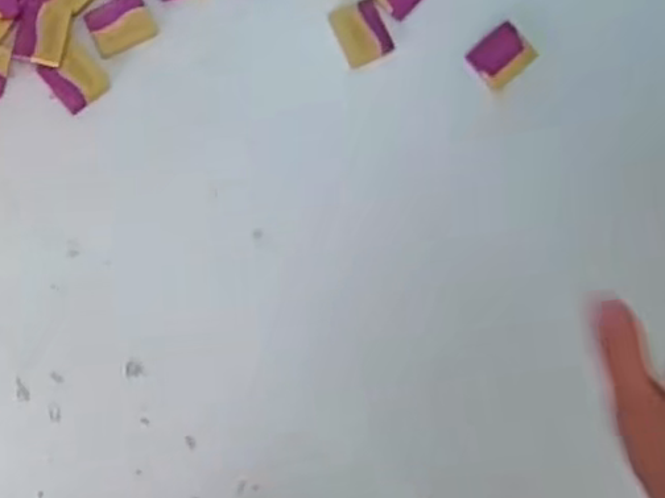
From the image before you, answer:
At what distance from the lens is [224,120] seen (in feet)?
1.952

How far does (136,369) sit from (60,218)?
11.0 cm

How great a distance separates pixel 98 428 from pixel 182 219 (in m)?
0.146

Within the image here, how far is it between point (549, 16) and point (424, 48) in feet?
0.306

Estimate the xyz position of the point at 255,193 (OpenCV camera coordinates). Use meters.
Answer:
(-0.054, -0.037, 0.599)

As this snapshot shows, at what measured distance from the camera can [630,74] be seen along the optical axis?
663 mm

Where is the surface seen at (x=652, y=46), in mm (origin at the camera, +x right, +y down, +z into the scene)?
(203, -134, 654)

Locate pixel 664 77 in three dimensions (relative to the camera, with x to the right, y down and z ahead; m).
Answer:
(0.212, -0.115, 0.661)

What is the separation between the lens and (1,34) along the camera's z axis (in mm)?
548

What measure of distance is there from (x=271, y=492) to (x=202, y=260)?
0.517 feet

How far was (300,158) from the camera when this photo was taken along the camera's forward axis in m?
0.609

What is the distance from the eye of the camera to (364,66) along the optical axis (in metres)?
0.624

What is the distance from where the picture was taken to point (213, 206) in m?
0.590

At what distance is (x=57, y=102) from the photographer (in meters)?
0.560

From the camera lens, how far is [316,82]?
24.15 inches

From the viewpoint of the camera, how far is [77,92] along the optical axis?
56.3 cm
